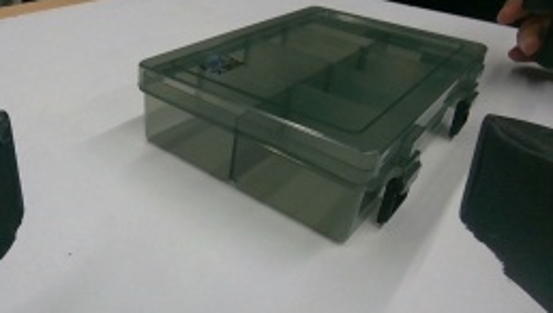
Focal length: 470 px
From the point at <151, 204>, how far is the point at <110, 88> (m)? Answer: About 0.131 metres.
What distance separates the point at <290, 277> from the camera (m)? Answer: About 0.194 metres.
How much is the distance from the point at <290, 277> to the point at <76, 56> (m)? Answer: About 0.260 metres.
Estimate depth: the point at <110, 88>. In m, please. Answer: About 0.311 metres.
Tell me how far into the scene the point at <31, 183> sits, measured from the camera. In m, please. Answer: About 0.213 metres.
